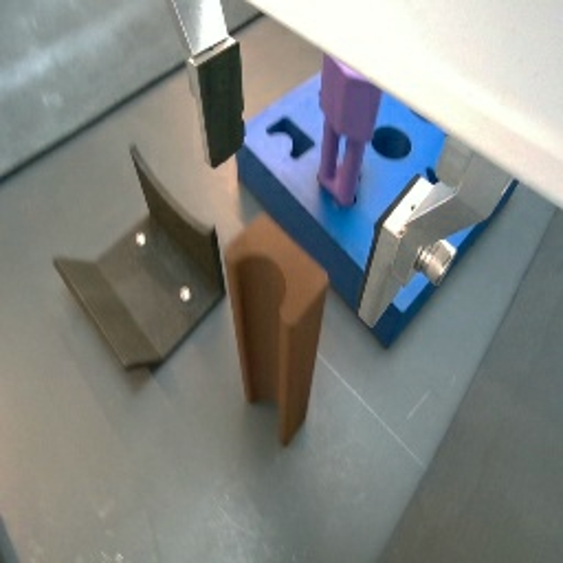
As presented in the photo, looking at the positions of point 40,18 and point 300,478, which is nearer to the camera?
point 300,478

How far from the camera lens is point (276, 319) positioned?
0.202 metres

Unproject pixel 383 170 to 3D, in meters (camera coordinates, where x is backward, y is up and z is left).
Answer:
(-0.344, 0.084, -0.109)

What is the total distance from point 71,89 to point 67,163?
79mm

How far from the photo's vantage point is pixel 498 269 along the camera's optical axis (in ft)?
1.156

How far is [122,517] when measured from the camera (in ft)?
0.834

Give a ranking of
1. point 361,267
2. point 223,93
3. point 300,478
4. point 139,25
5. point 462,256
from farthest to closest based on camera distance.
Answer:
point 139,25 → point 462,256 → point 361,267 → point 300,478 → point 223,93

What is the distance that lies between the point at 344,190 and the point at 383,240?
0.203 metres

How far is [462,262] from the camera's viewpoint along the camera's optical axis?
0.356 metres

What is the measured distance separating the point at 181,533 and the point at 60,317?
0.196 m

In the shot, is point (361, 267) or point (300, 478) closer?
point (300, 478)

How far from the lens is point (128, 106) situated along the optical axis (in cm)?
47.7

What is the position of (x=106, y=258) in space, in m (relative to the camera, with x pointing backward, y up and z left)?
(-0.352, 0.018, 0.173)

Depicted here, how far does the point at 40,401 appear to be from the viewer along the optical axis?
11.55 inches

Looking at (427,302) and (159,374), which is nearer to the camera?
(159,374)

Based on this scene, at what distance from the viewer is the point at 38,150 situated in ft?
1.394

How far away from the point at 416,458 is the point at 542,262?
0.202 m

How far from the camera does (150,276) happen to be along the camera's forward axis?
13.46 inches

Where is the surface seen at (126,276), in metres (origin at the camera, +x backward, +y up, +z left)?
(-0.342, 0.004, 0.148)

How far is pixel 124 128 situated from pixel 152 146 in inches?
2.06

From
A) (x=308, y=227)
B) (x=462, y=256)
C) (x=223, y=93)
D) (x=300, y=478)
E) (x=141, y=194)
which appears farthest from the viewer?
(x=141, y=194)

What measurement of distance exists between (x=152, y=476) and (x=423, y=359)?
0.792ft

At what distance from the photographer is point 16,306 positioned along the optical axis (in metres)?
0.335
